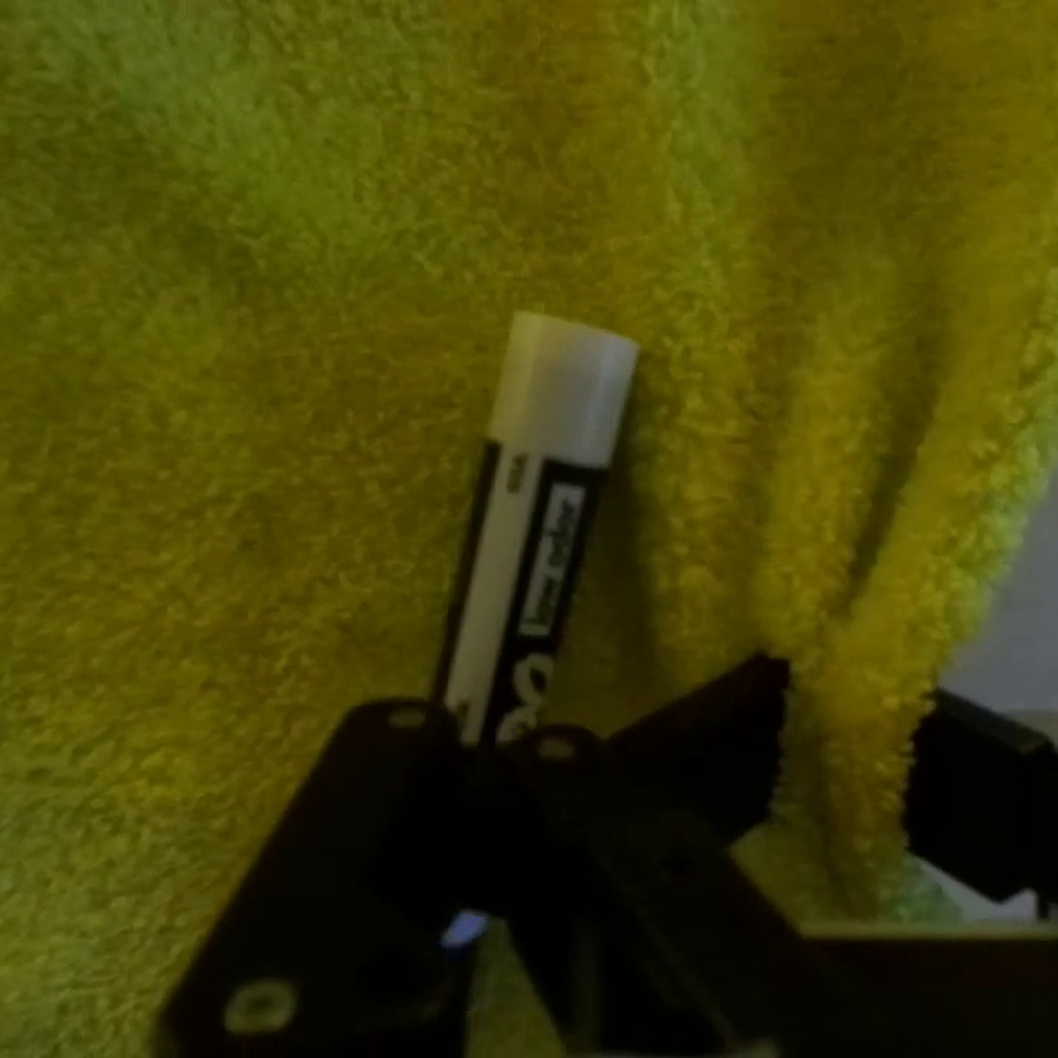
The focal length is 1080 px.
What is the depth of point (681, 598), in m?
0.15
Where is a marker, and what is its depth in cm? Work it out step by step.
Position in the image: (566, 376)
Opposite edges: (470, 521), (582, 547)
Apparent size = √((582 − 470)² + (547 − 521)²) = 115 px
True size ≈ 1.5 cm
Distance = focal length × true size ÷ apparent size = 1080 × 1.5 ÷ 115 = 14.1 cm
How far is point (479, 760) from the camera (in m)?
0.12
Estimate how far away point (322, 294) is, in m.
0.15
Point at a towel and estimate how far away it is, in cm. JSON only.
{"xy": [102, 252], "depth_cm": 14.4}
